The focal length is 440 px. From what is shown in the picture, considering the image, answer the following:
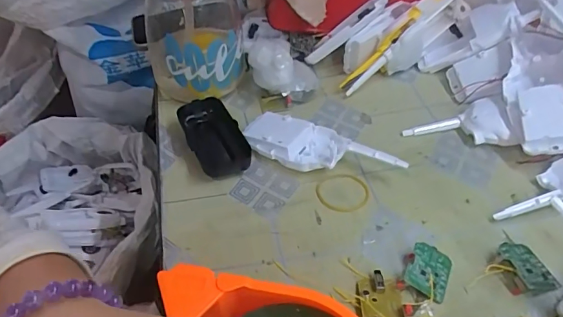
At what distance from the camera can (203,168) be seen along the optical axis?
0.443 metres

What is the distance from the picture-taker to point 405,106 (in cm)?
51.6

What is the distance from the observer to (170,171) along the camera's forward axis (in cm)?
44.6

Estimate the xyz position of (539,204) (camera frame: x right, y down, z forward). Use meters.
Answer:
(0.216, 0.041, 0.399)

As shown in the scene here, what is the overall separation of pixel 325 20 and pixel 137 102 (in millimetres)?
373

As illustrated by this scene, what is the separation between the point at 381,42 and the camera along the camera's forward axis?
521mm

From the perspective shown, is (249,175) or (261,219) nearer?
(261,219)

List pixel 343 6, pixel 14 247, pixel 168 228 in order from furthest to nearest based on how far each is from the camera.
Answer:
pixel 343 6 → pixel 168 228 → pixel 14 247

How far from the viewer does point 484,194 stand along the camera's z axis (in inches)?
16.79

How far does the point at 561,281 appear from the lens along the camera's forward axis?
1.184 ft

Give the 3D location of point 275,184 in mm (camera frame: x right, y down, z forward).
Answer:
(-7, 26, 430)

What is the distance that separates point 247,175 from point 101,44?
42.1 cm

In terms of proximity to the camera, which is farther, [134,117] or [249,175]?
[134,117]

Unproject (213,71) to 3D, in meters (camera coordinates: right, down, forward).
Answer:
(-0.076, -0.094, 0.483)

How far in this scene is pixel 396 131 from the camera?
0.485 metres

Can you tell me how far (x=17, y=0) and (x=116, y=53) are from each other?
177mm

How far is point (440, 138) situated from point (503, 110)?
62 millimetres

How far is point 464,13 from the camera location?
55.9 centimetres

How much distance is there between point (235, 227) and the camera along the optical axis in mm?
393

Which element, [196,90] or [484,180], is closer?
[484,180]

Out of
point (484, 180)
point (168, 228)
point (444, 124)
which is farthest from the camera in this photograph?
point (444, 124)

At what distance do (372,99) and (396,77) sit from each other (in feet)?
0.173

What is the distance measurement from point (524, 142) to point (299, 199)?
0.212m
